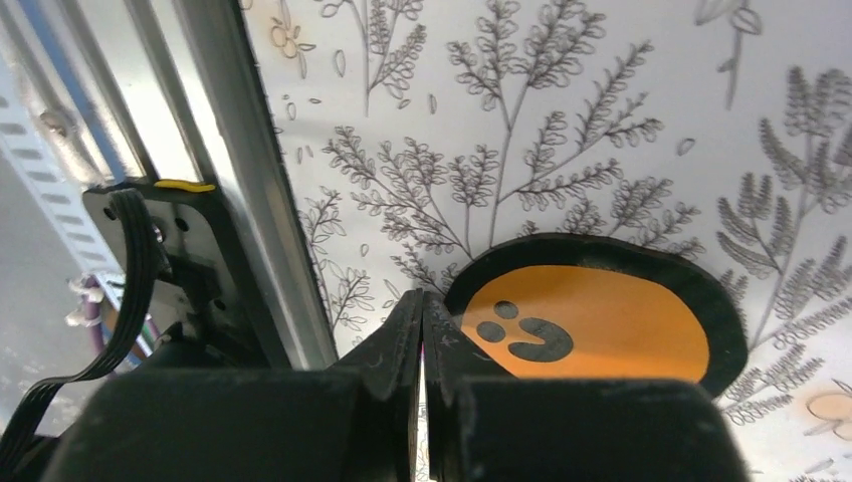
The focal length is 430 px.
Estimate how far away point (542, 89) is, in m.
0.100
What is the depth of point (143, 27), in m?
0.128
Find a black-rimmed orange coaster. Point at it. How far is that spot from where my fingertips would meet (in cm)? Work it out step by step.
Where the fingertips would meet: pixel (421, 300), depth: about 14.9 cm
Black-rimmed orange coaster: pixel (581, 306), depth: about 12.8 cm
Forward = object depth - fingertip depth = 12.8 - 14.9 = -2.1 cm
Right of the fingertips: about 4.8 cm
Down from the fingertips: about -0.1 cm
Straight-line distance = sqrt(forward^2 + right^2 + down^2) = sqrt((-2.1)^2 + 4.8^2 + (-0.1)^2) = 5.2 cm
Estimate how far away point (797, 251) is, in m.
0.101
